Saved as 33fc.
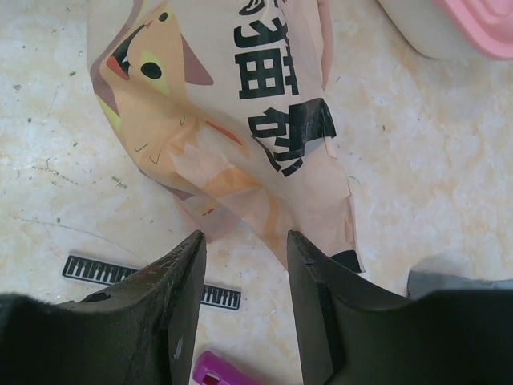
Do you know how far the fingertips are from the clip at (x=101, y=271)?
roughly 15.6 cm
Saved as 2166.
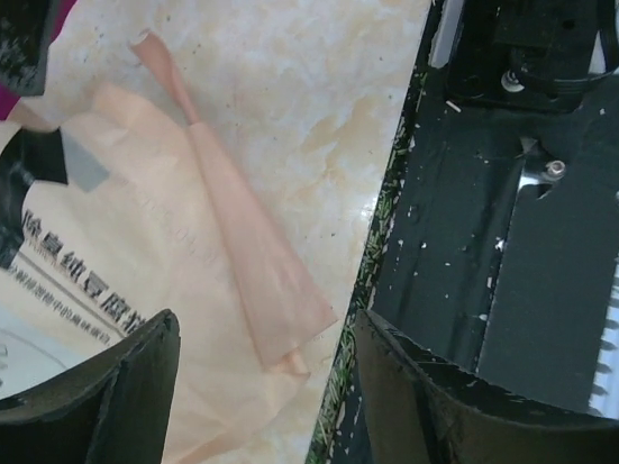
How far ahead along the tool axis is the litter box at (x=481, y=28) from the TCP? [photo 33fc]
roughly 19.4 cm
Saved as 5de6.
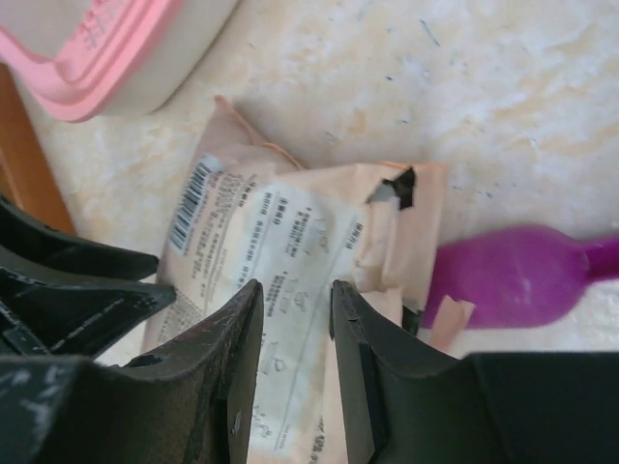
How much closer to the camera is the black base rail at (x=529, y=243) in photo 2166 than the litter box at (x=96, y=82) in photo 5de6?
6.2 cm
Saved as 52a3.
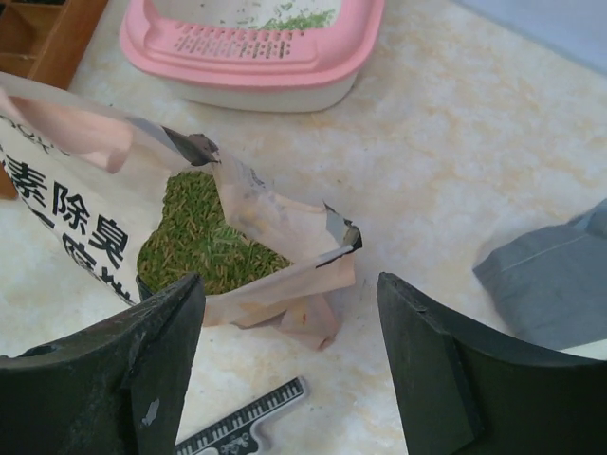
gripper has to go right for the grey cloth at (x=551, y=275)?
yes
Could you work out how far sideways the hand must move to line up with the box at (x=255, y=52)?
4.2 cm to the left
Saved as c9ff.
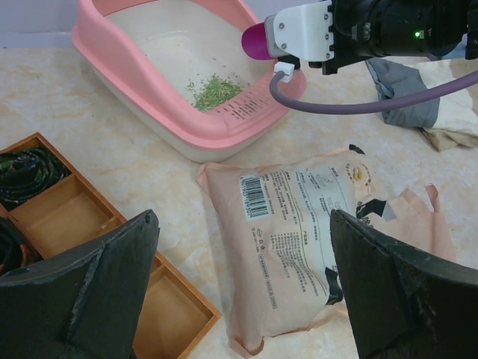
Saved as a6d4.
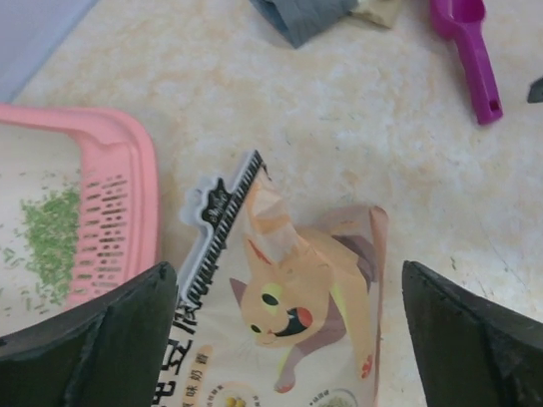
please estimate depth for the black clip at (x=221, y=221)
roughly 30.5 cm
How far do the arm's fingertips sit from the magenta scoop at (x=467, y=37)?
roughly 41.4 cm
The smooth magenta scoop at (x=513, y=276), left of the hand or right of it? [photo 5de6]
right
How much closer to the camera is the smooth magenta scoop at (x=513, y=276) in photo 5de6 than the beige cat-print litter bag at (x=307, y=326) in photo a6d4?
9.4 cm
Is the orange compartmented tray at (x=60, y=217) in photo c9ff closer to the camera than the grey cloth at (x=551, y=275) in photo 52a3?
no
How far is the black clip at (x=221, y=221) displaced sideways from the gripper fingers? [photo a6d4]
5.4 cm to the left
